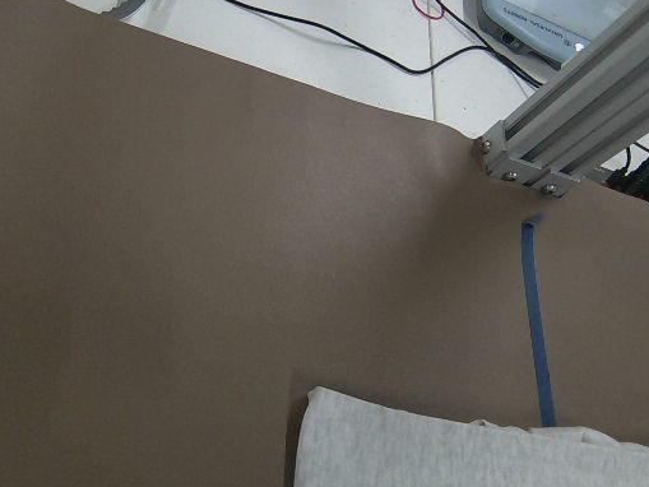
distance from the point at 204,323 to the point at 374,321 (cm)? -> About 9.3 centimetres.
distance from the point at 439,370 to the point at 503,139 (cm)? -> About 16.1 centimetres.
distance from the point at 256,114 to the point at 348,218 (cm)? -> About 8.3 centimetres.
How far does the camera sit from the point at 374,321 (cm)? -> About 32.3 centimetres.
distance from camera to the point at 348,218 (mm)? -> About 346 millimetres.
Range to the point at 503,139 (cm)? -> About 39.1 centimetres.
